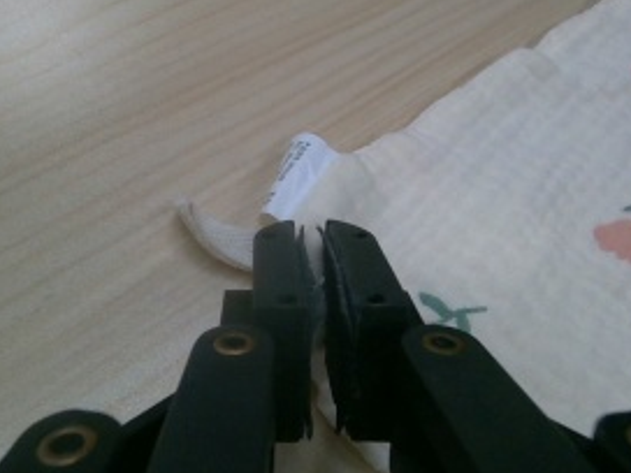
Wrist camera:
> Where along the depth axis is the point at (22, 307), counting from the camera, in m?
The camera is 0.101 m from the point at (22, 307).
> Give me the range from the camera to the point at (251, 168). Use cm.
I'd estimate 13.5 cm.
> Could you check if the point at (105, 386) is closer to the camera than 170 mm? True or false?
True
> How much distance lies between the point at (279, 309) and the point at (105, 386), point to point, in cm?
Somewhere around 4.7 cm.
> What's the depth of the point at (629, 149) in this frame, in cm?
The depth is 17.4 cm.
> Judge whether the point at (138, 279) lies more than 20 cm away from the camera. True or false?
False
